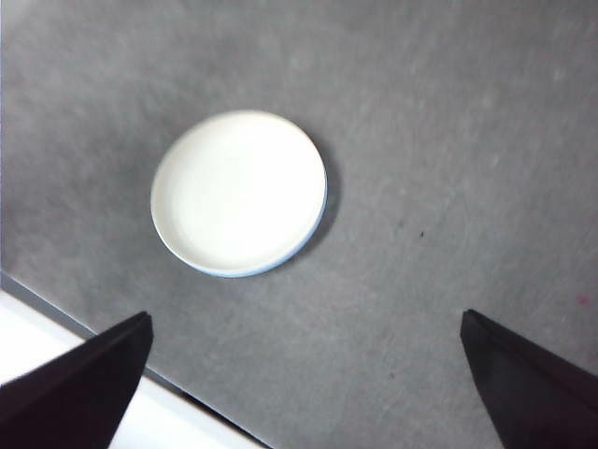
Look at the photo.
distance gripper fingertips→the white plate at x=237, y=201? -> 387 mm
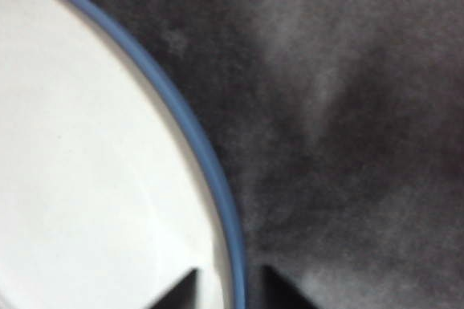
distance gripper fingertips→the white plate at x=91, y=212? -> 74 mm
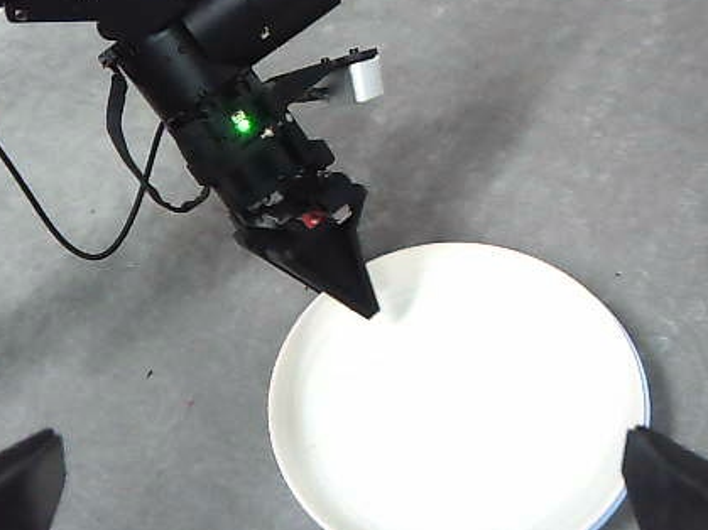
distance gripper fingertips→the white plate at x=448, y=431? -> 324 mm
